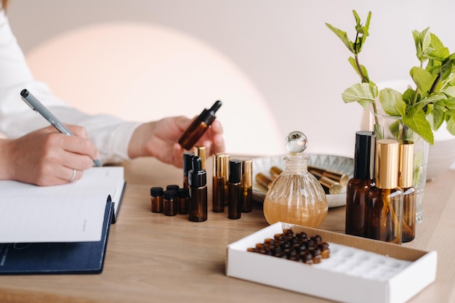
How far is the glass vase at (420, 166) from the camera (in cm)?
88.8
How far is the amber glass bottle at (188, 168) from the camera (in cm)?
103.2
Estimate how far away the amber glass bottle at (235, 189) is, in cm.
96.3
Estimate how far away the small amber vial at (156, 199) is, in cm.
100.6
